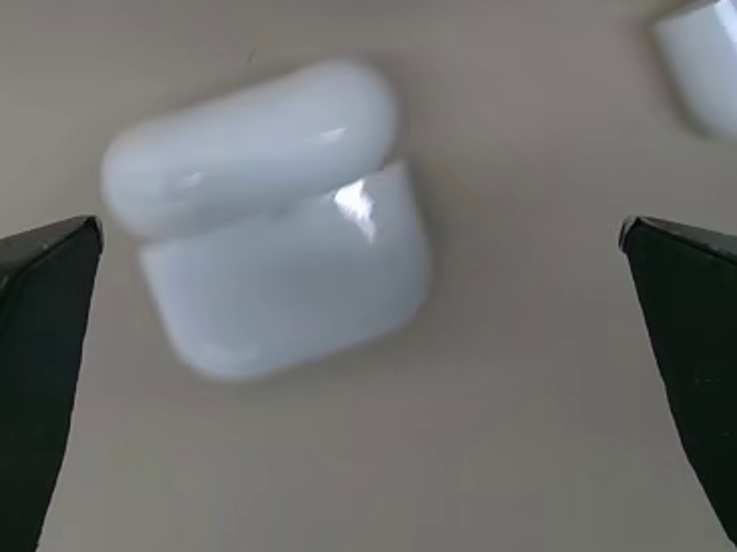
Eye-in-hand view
Euclidean distance point x=432, y=205 to the white case at pixel x=264, y=217:
3.2 cm
measured depth of the white case at pixel x=264, y=217:
12.8 cm
point x=298, y=205 distance to camera:
12.8 cm
camera-to-point x=181, y=97 distance:
13.5 cm
point x=243, y=265 camera distance:
12.9 cm
